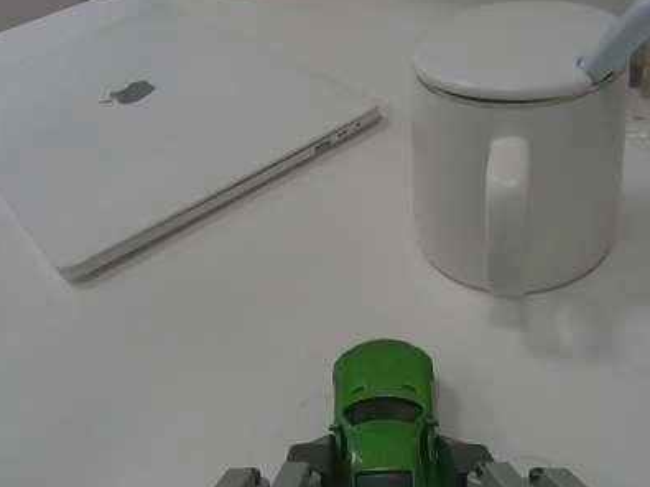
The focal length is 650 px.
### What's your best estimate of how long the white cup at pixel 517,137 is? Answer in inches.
Approx. 4.8 inches

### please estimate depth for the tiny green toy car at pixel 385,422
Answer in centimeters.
Approx. 20.7 centimeters

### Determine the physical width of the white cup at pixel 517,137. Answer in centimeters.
Approx. 8.2 centimeters

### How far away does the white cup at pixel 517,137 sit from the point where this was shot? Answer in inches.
Approx. 9.0 inches

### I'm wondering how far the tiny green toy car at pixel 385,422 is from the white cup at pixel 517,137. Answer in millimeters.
Approx. 110 millimeters

